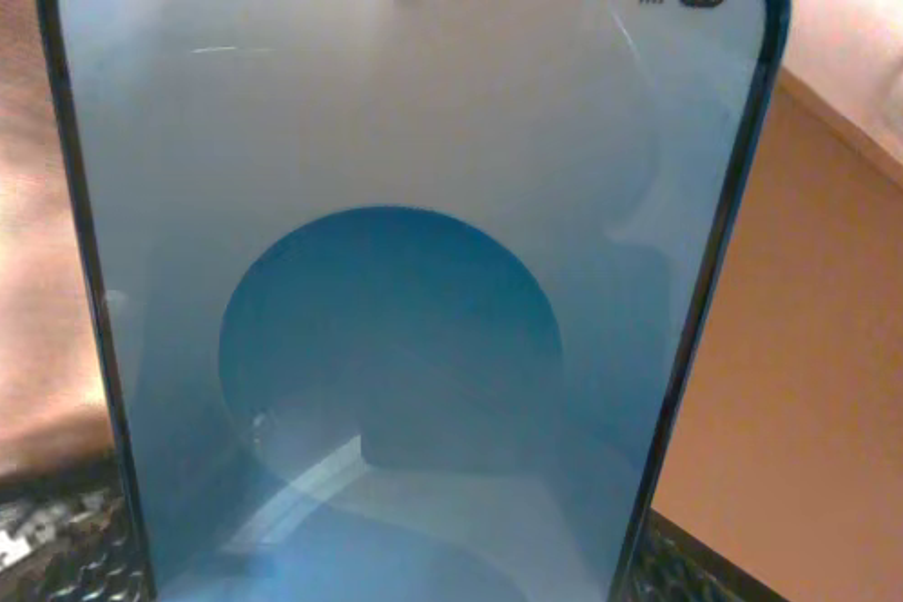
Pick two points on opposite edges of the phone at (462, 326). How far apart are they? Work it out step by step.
Real size ≈ 7.7 cm
Edges: (95, 326), (700, 326)
Apparent size = 700 − 95 = 605 px
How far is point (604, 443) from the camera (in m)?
0.080
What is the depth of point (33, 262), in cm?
28.7
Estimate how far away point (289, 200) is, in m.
0.068
